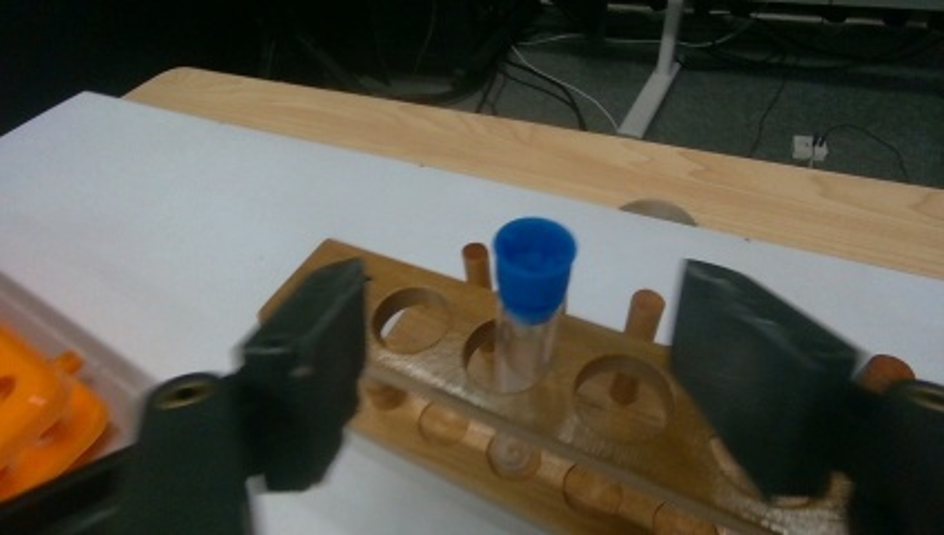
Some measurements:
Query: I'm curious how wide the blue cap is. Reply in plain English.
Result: About 1.3 cm across.
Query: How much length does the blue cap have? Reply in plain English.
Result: Around 2.1 cm long.
